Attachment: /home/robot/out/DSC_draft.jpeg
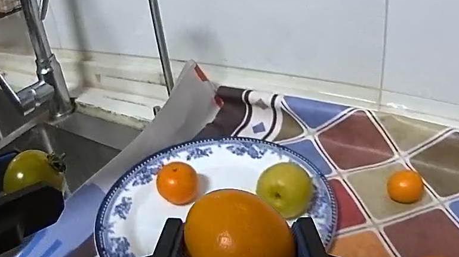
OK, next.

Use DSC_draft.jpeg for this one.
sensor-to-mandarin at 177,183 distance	0.34 m
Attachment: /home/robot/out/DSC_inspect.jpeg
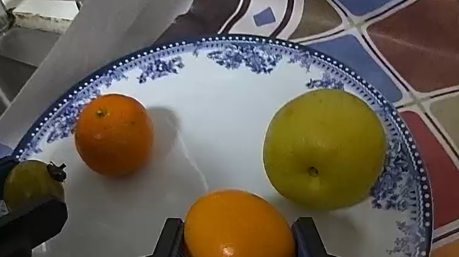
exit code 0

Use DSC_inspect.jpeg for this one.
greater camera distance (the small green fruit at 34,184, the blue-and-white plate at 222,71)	the blue-and-white plate
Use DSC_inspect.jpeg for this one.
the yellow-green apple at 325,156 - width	0.05 m
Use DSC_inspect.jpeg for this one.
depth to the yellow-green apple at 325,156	0.13 m
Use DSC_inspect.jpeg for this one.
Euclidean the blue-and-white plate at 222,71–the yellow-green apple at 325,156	0.11 m
